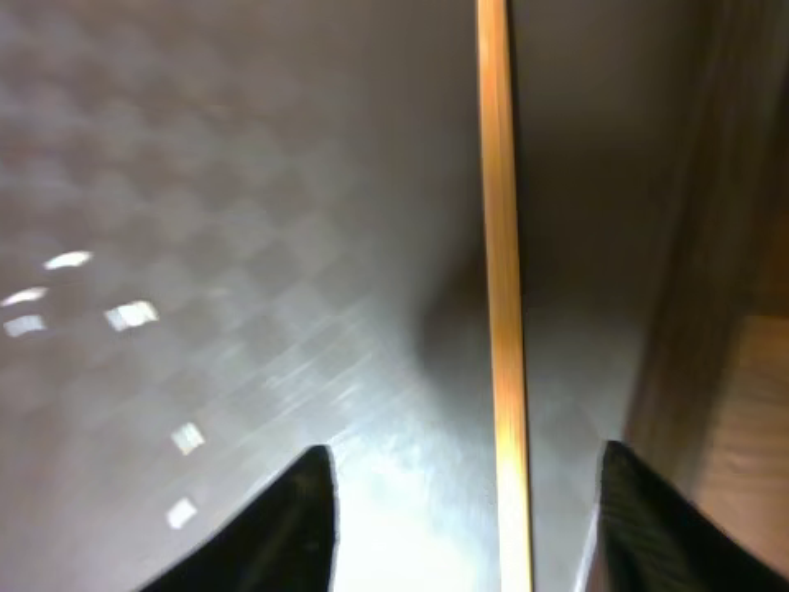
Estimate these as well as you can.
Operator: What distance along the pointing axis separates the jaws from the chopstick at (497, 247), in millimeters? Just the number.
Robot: 48
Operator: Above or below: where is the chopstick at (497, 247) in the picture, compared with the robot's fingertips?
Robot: above
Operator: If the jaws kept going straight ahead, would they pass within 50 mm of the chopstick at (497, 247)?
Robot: yes
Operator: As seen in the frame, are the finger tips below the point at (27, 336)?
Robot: yes
